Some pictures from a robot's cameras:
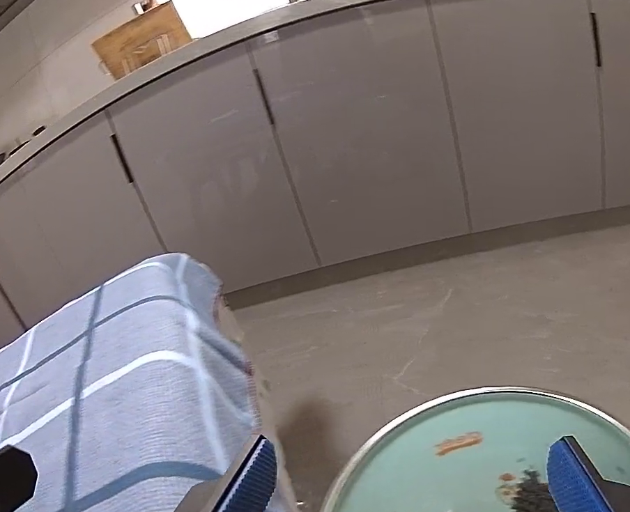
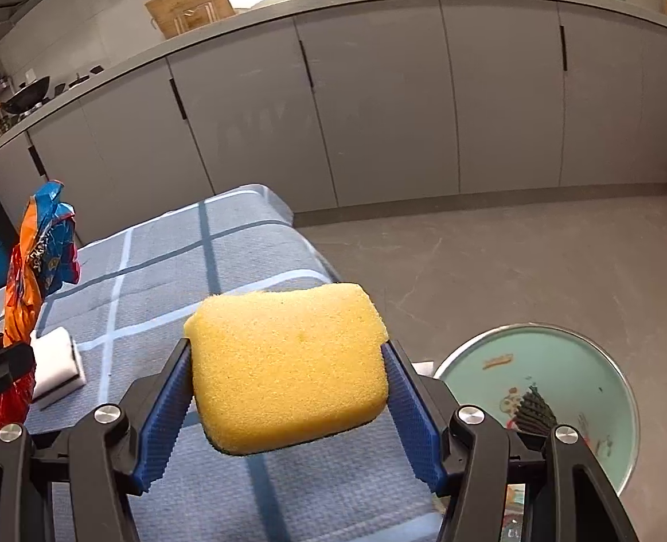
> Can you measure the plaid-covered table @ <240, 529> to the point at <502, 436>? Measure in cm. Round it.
The real-world distance between the plaid-covered table @ <240, 529> and the point at <502, 436> is approximately 14 cm.
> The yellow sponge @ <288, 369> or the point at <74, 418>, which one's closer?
In this photo, of the point at <74, 418> and the yellow sponge @ <288, 369>, the one closer to the camera is the yellow sponge @ <288, 369>.
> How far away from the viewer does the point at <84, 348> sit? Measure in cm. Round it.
The point at <84, 348> has a depth from the camera of 25 cm.
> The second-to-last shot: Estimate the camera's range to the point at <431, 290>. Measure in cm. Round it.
By my estimate, the point at <431, 290> is 108 cm from the camera.
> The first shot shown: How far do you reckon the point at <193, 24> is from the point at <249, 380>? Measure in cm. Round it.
Measured in 3D, the distance from the point at <193, 24> to the point at <249, 380> is 151 cm.
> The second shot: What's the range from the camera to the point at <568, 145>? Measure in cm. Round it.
The depth of the point at <568, 145> is 97 cm.
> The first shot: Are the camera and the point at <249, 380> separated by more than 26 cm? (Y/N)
Y.
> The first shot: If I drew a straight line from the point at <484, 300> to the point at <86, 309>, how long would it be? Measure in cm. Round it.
The Euclidean distance from the point at <484, 300> to the point at <86, 309> measures 86 cm.
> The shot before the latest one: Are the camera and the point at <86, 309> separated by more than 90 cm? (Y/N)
N.
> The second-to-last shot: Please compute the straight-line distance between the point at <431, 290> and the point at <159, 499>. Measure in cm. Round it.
A straight line from the point at <431, 290> to the point at <159, 499> would be 99 cm long.
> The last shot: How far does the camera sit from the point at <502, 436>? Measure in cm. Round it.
The camera is separated from the point at <502, 436> by 7 cm.
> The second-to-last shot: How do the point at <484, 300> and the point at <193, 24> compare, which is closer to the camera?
Between the point at <484, 300> and the point at <193, 24>, the one closer to the camera is the point at <484, 300>.
